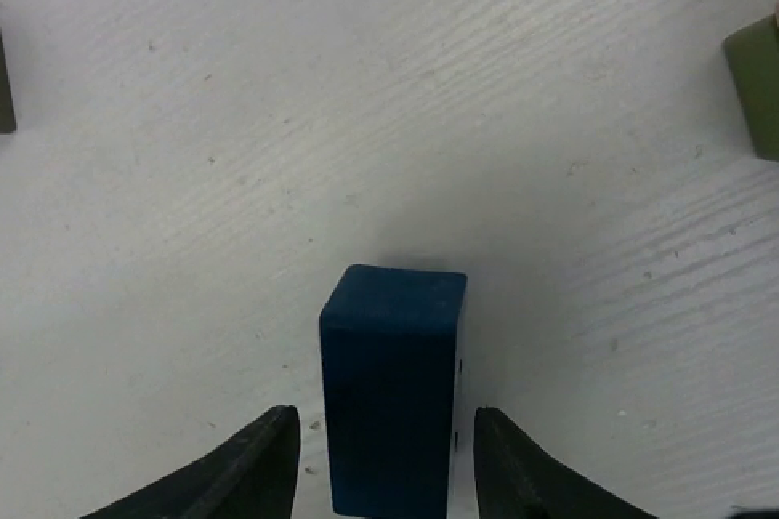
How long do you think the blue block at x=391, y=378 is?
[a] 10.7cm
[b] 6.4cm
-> [b] 6.4cm
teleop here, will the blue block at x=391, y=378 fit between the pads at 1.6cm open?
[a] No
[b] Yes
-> [a] No
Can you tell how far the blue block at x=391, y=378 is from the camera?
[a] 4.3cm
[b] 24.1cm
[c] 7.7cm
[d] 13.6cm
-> [d] 13.6cm
